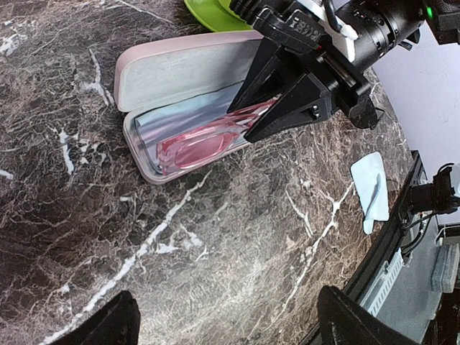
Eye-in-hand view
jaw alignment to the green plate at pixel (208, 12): left by 1 in and up by 7 in
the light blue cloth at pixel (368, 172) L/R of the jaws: right
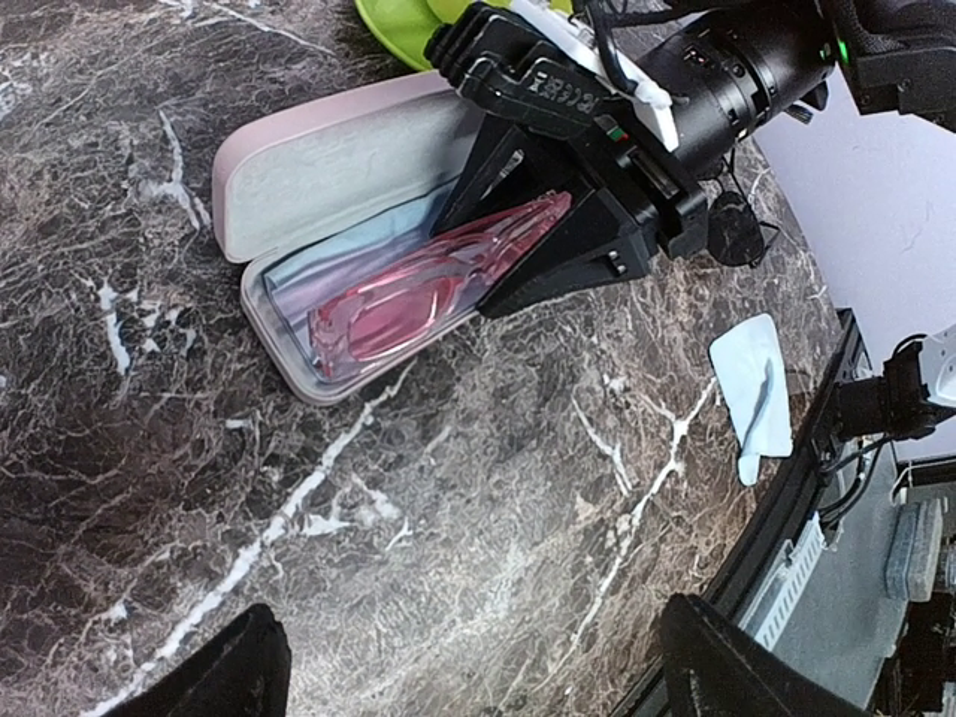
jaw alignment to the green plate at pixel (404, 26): left by 2 in and up by 7 in
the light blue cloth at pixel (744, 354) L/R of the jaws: right
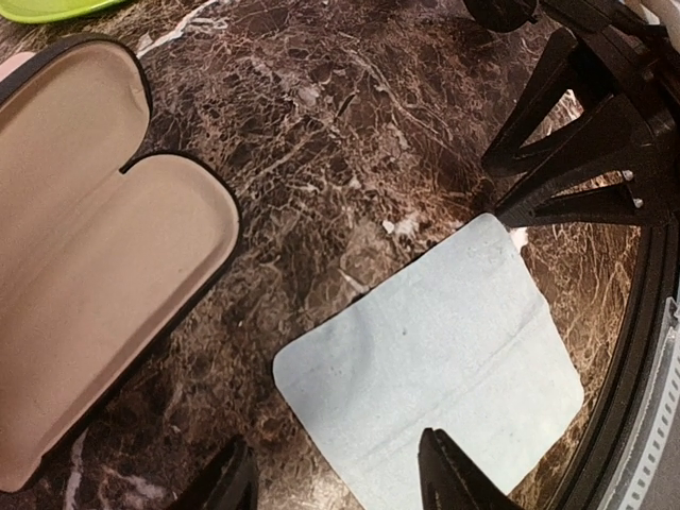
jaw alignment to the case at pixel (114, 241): left by 3 in and up by 2 in
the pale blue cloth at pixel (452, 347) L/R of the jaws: right
